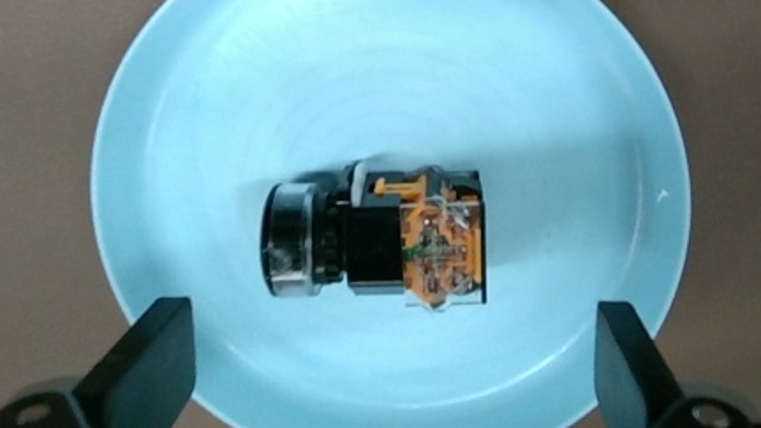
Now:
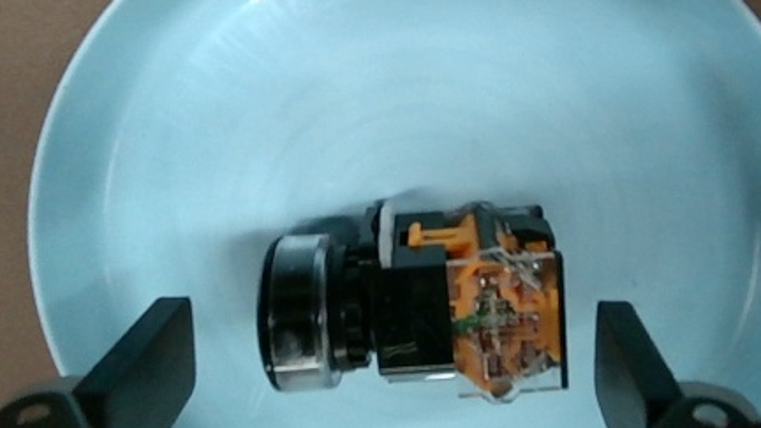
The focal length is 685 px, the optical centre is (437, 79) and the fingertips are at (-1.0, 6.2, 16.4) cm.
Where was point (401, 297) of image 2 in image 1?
[366, 229]
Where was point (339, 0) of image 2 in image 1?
[331, 8]
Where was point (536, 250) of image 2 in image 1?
[467, 200]
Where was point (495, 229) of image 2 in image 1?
[441, 185]
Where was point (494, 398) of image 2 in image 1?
[431, 308]
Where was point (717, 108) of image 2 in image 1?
[612, 103]
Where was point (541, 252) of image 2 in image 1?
[471, 202]
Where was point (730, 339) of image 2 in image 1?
[619, 276]
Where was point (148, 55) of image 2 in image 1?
[185, 44]
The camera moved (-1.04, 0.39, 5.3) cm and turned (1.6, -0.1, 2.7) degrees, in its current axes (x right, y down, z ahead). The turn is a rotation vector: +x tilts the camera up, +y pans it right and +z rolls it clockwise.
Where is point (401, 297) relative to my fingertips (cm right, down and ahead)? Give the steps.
Match in image 1: (366, 229)
Lens distortion: small
With the camera's turn undone = (366, 229) rotated by (-1.6, 0.1, -2.7) degrees = (374, 252)
Shift in y = 252 - 297 = -45 px
Pixels from centre = 252 - 79 = 173 px
Depth = (focal length * move down - pixels from centre * move ahead) / shift = (685 * 0.39 - 173 * 5.3) / (-45) = (267.15 - 916.9) / (-45) = -649.75 / (-45) = 14.4 cm
Right of the camera = (x - centre x) * depth / focal length = (401 - 437) * 14.4 / 685 = -0.8 cm
Down from the camera = (y - centre y) * depth / focal length = (297 - 79) * 14.4 / 685 = 4.6 cm
From the fingertips = (right, down, depth) - fingertips = (-0.8, 4.6, 14.4) - (-1.0, 6.2, 16.4) = (0.2, -1.6, -2.0) cm
Is that point where the fingertips would close? maybe
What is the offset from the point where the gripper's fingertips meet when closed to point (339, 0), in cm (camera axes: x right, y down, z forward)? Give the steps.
Match in image 1: (331, 8)
Lens distortion: small
With the camera's turn undone = (331, 8) rotated by (-1.6, 0.1, -2.7) degrees = (330, 32)
Shift in y = 32 - 0 = 32 px
Pixels from centre = 32 - 79 = -47 px
Depth = (focal length * move down - pixels from centre * move ahead) / shift = (685 * 0.39 - (-47) * 5.3) / 32 = (267.15 - (-249.1)) / 32 = 516.25 / 32 = 16.1 cm
Right of the camera = (x - centre x) * depth / focal length = (339 - 437) * 16.1 / 685 = -2.3 cm
Down from the camera = (y - centre y) * depth / focal length = (0 - 79) * 16.1 / 685 = -1.9 cm
From the fingertips = (right, down, depth) - fingertips = (-2.3, -1.9, 16.1) - (-1.0, 6.2, 16.4) = (-1.3, -8.1, -0.3) cm
Is that point where the fingertips would close? no
